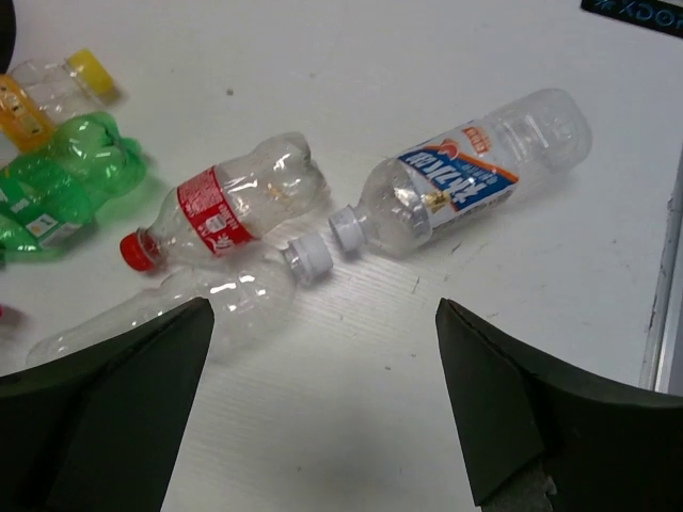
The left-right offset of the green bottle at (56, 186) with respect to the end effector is 0.194 m left.
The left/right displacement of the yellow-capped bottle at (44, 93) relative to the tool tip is 0.228 m left.
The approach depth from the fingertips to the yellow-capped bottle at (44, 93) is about 0.224 m.
